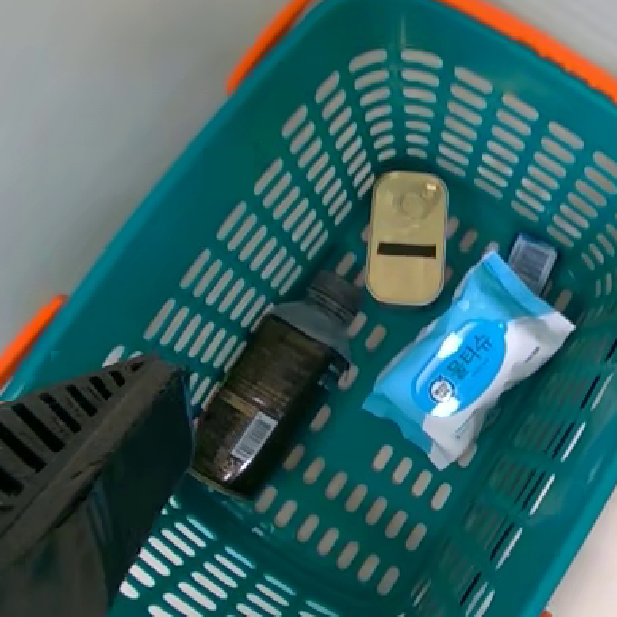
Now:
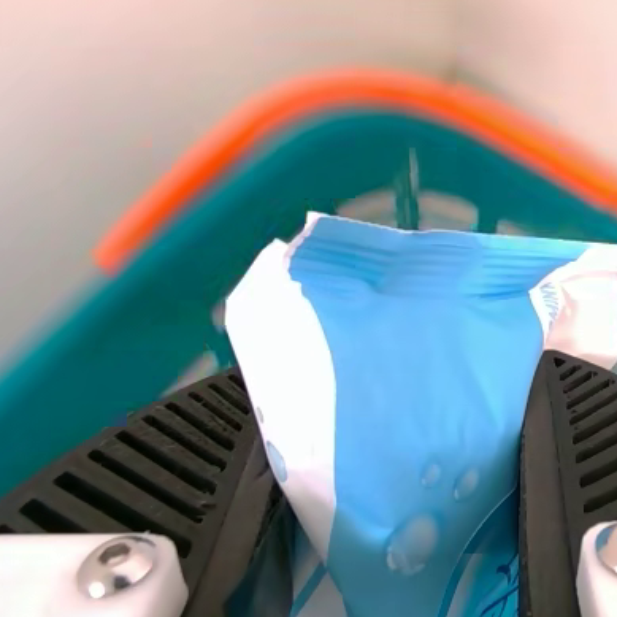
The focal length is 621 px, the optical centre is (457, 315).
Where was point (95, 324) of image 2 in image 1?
[228, 122]
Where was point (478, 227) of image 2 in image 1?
[440, 71]
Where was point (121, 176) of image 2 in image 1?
[200, 45]
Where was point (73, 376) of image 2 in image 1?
[216, 155]
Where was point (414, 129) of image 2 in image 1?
out of view
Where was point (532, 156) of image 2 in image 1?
[475, 13]
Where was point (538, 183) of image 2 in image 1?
[480, 31]
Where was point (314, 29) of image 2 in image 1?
out of view
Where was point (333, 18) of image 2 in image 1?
out of view
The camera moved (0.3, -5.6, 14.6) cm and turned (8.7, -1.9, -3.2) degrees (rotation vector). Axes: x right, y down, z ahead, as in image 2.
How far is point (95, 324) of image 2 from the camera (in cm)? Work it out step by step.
Match in image 1: (228, 122)
Lens distortion: small
Corrected for the turn = (228, 122) rotated by (-8.7, 1.9, 3.2) degrees = (267, 212)
Shift in x = 267 - 95 = 172 px
Pixels from centre = 267 - 457 = -190 px
Depth = (focal length * move right - pixels from centre * move ahead) / shift = (621 * 0.3 - (-190) * 14.6) / 172 = (186.3 - (-2774)) / 172 = 2960.3 / 172 = 17.2 cm
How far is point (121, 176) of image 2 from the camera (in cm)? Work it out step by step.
Match in image 1: (200, 45)
Lens distortion: small
Corrected for the turn = (200, 45) rotated by (-8.7, 1.9, 3.2) degrees = (248, 141)
Shift in x = 248 - 121 = 127 px
Pixels from centre = 248 - 457 = -209 px
Depth = (focal length * move right - pixels from centre * move ahead) / shift = (621 * 0.3 - (-209) * 14.6) / 127 = (186.3 - (-3051.4)) / 127 = 3237.7 / 127 = 25.5 cm
